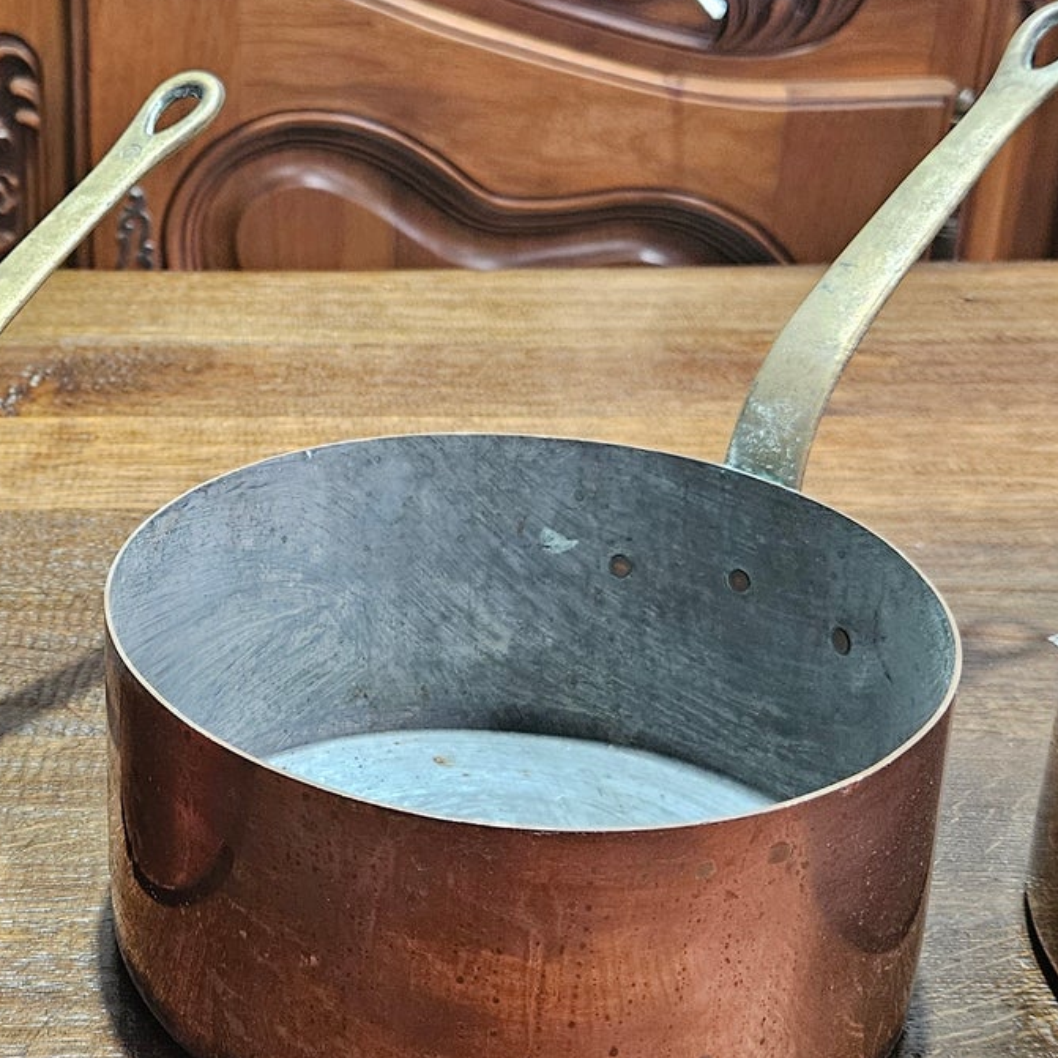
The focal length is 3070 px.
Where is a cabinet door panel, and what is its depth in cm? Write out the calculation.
Location: (456, 131)
Edge pixels: (81, 76), (886, 186)
Span in the image = sqrt((886 - 81)^2 + (186 - 76)^2) = 812 px
Actual span ≈ 39.8 cm
Distance = focal length * actual span / span in the image = 3070 * 39.8 / 812 = 150.5 cm
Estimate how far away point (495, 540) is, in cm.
84.7
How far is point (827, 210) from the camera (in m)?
1.523
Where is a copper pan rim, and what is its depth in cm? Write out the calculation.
Location: (513, 828)
Edge pixels: (103, 609), (957, 691)
Span in the image = sqrt((957 - 103)^2 + (691 - 609)^2) = 858 px
Actual span ≈ 18.7 cm
Distance = focal length * actual span / span in the image = 3070 * 18.7 / 858 = 66.9 cm
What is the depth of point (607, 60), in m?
1.491
